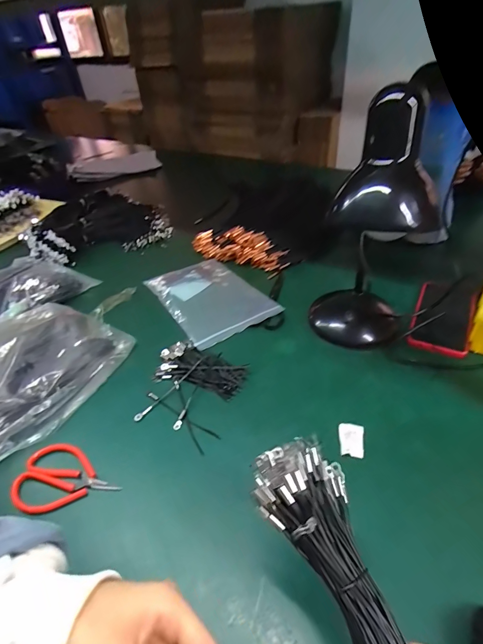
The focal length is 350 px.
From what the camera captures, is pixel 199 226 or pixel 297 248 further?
pixel 199 226

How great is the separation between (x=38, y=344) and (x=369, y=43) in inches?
77.35

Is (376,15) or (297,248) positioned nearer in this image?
(297,248)

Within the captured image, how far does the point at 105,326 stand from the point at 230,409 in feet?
0.759

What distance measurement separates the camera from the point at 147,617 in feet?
0.663

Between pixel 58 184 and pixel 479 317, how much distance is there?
48.96 inches

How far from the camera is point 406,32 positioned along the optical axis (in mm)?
1612

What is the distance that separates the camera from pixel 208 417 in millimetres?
440

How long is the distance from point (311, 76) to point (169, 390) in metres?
1.734

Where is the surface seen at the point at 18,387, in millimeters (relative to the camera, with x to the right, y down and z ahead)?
(-273, 80, 432)

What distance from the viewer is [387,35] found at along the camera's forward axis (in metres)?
1.620

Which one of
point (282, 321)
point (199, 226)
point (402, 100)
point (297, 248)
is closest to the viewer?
point (402, 100)

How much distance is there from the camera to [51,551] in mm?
246

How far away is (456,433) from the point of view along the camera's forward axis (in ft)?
1.326

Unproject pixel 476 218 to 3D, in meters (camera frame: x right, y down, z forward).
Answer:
(0.621, -0.274, 0.931)

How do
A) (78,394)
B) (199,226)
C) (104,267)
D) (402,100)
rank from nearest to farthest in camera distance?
(402,100) → (78,394) → (104,267) → (199,226)

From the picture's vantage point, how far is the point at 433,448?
0.399 metres

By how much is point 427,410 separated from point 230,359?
10.19 inches

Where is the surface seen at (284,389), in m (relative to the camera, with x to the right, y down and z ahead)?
(0.056, 0.089, 0.463)

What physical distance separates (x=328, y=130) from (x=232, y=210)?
1254mm

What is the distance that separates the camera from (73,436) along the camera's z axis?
1.404 ft

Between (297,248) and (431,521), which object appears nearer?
(431,521)

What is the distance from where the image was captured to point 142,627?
7.87 inches
